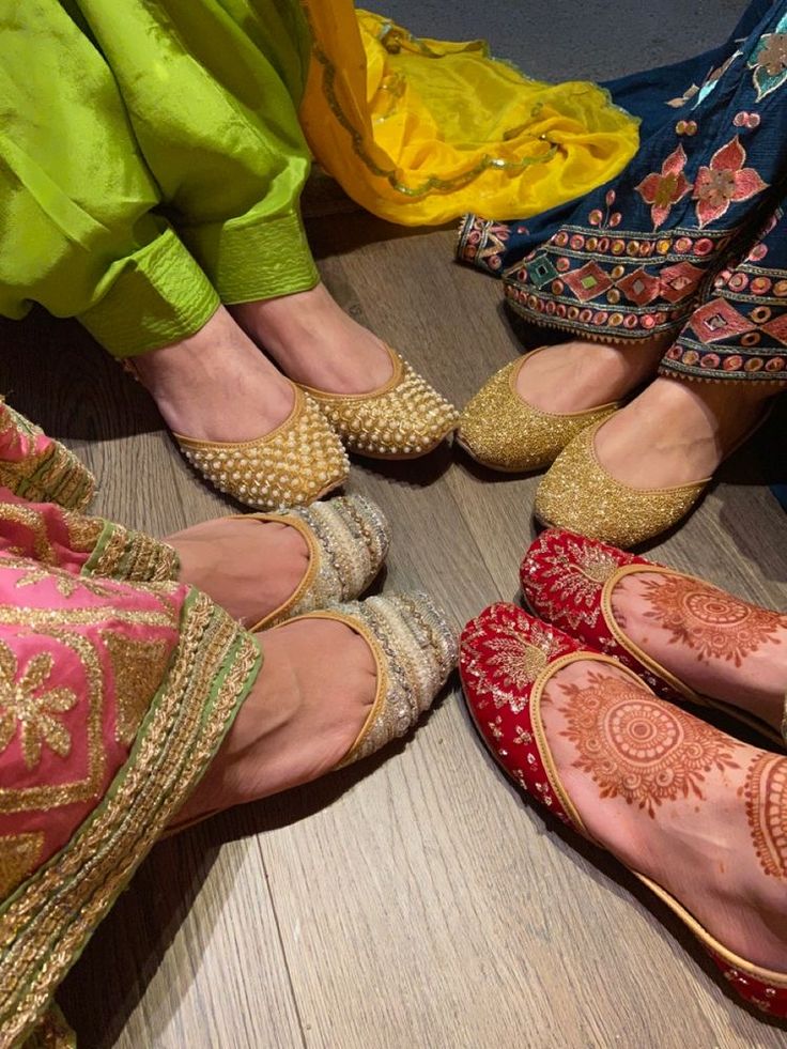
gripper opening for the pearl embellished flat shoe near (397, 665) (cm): 10
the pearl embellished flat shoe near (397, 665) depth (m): 0.63
